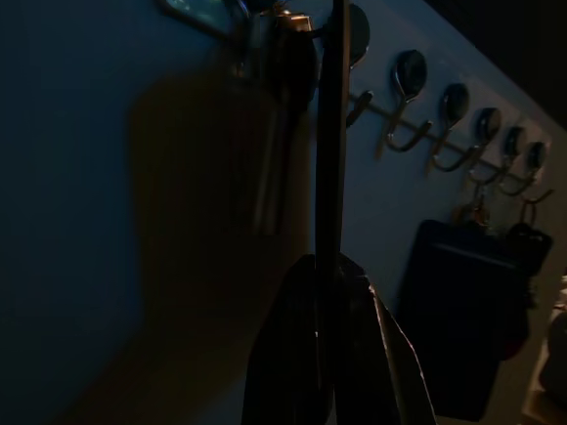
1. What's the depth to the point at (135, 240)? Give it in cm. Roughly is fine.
11 cm.
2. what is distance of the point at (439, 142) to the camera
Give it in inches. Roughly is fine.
8 in.
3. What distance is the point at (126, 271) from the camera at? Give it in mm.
107 mm.
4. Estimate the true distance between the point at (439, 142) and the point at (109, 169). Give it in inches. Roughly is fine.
6 in.
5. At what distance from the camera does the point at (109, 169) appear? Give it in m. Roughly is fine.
0.10 m.
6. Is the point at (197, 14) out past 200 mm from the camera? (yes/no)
No.
